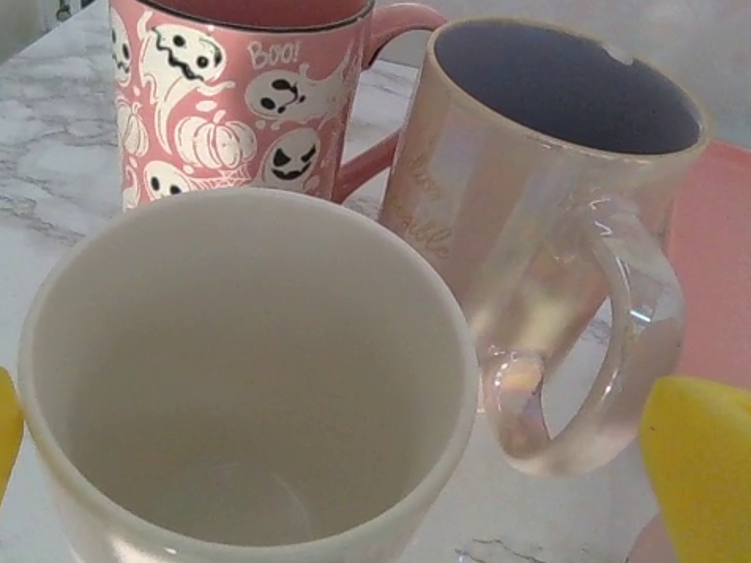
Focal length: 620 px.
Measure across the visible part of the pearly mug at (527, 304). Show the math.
True size ~ 14.3 cm
Edges: (508, 455), (562, 30)
Size in the image = sqrt((562 - 508)**2 + (455 - 30)**2) = 428 px
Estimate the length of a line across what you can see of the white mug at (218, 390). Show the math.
True size ~ 7.1 cm
Edges: (18, 390), (477, 390)
Size in the image = 477 - 18 = 459 px
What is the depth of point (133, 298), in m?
0.12
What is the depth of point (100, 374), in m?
0.12
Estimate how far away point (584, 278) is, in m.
0.18
